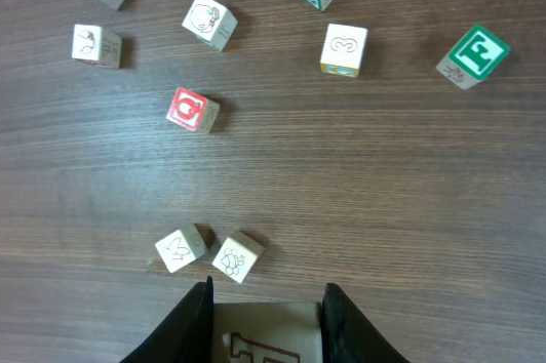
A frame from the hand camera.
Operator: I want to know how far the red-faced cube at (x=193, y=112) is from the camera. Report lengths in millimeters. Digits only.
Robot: 279
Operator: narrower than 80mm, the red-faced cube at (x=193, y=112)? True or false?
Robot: true
